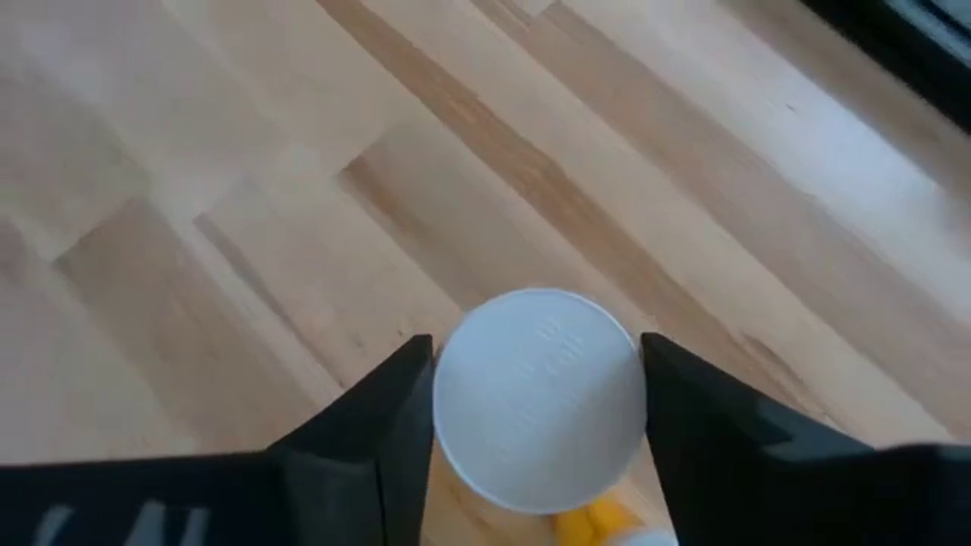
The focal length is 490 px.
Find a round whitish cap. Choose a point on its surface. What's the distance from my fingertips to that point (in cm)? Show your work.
Where the fingertips would meet: at (543, 356), depth ≈ 10.9 cm
Round whitish cap: at (537, 392), depth ≈ 9.4 cm
Ahead = object depth - fingertip depth = 9.4 - 10.9 = -1.5 cm
Right of the fingertips ≈ -0.3 cm
Down from the fingertips ≈ 0.4 cm
Total distance = √(ahead² + right² + down²) = √((-1.5)² + (-0.3)² + 0.4²) = 1.6 cm
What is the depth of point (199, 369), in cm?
16.0
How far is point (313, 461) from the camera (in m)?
0.054
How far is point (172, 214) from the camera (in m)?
0.169
